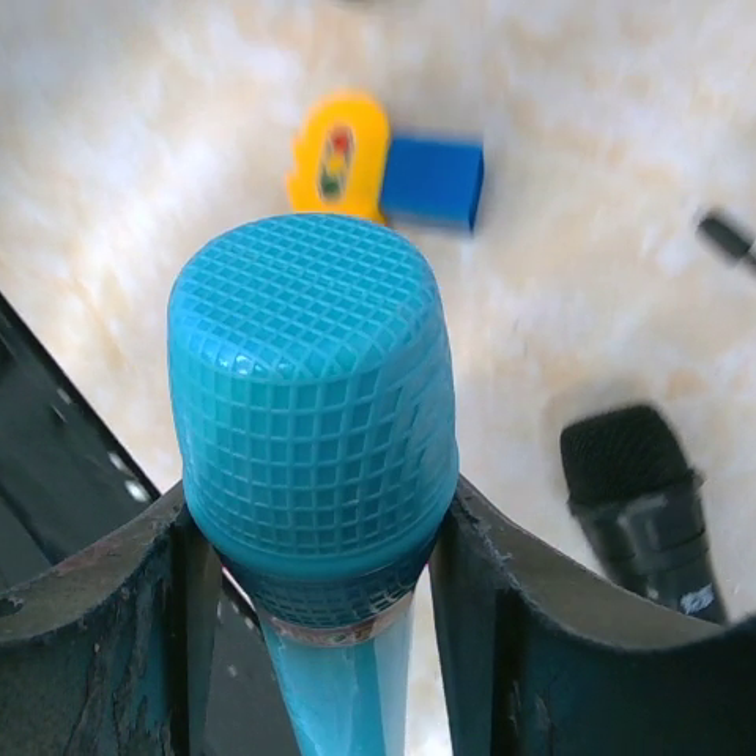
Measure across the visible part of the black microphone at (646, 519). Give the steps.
True span: about 4.1 cm
Edge pixels: (585, 531), (701, 509)
Span in pixels = sqrt((701 - 585)^2 + (531 - 509)^2) = 118 px
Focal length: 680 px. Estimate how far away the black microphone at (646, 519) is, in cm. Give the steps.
Depth = focal length * true span / span in pixels = 680 * 4.1 / 118 = 23.6 cm
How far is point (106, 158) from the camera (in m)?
0.350
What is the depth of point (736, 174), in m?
0.282
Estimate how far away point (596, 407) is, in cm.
29.0
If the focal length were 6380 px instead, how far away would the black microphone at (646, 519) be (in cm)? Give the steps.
Depth = focal length * true span / span in pixels = 6380 * 4.1 / 118 = 221.7 cm
